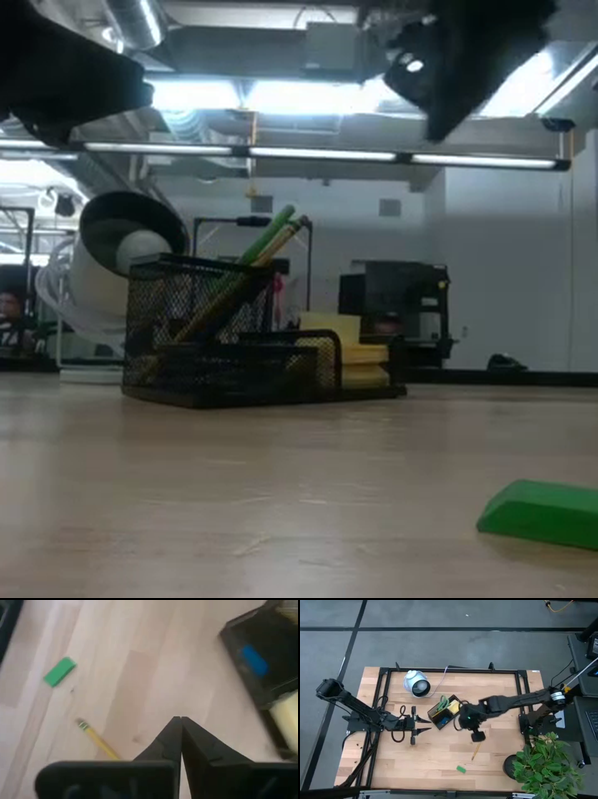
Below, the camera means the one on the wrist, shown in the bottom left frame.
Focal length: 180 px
**Can you estimate how far the blue block at [254, 659] is from the pencil at [99, 740]?**
around 24.6 cm

**Estimate the physical length of the blue block at [254, 659] from the picture.**
around 4.6 cm

**i need the depth for the blue block at [254, 659]**
around 24.0 cm

